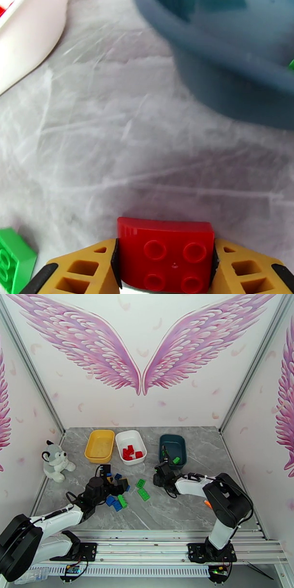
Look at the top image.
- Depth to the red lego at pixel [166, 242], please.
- 7.9 centimeters from the camera.
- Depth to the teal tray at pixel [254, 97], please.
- 5.6 centimeters from the camera.
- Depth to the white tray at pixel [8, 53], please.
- 10.1 centimeters from the camera.
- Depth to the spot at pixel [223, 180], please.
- 9.6 centimeters from the camera.
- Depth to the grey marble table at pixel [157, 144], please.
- 10.7 centimeters from the camera.
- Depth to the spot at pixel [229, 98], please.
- 6.9 centimeters from the camera.
